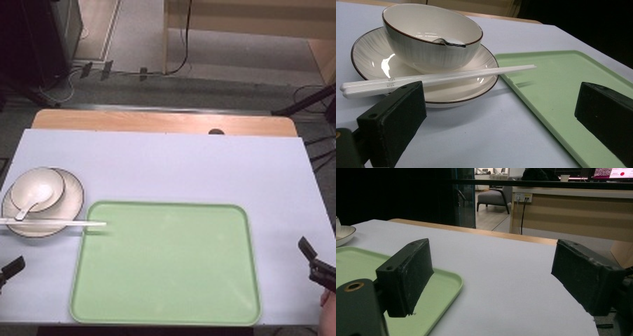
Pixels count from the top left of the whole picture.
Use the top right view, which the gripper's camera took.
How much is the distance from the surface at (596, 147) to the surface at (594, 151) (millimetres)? About 9 millimetres
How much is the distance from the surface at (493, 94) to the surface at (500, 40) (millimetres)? About 211 millimetres
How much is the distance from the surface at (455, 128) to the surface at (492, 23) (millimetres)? About 394 millimetres
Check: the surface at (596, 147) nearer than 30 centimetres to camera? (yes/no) Yes
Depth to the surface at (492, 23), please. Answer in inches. About 19 inches
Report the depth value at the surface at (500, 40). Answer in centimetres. About 39 centimetres
